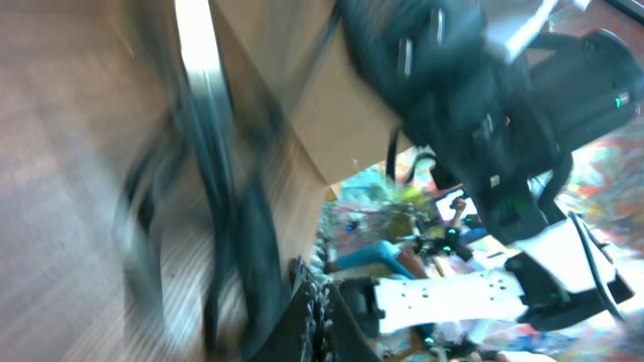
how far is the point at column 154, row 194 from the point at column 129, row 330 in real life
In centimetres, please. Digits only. 15.6
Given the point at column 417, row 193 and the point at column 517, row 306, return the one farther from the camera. point at column 417, row 193
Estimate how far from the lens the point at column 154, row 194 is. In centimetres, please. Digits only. 39.8
